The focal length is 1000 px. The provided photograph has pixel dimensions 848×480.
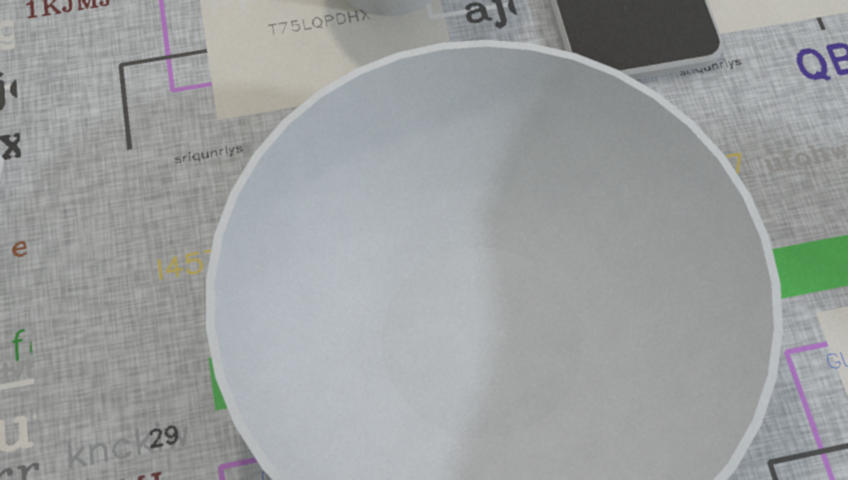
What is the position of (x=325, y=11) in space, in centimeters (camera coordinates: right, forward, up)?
(-4.5, 46.3, 10.5)

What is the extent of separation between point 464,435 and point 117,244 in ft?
0.537

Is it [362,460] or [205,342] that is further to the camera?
[205,342]

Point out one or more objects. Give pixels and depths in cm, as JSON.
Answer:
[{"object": "bowl", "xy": [492, 279], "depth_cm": 40.8}]

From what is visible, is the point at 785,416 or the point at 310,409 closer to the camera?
the point at 310,409

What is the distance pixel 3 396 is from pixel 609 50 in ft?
0.957

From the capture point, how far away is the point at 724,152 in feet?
1.434

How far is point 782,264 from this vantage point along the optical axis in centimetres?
41.7

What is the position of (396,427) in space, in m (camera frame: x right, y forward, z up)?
(-0.010, 0.382, -0.071)

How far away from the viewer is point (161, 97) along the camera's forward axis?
444 mm

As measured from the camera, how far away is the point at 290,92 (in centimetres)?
44.6

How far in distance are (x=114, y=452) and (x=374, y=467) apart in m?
0.102

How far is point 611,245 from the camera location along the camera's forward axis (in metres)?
0.403

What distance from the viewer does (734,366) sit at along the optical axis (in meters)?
0.349

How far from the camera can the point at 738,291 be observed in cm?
35.8

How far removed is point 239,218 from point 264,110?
10.1 cm

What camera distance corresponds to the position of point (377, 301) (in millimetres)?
403
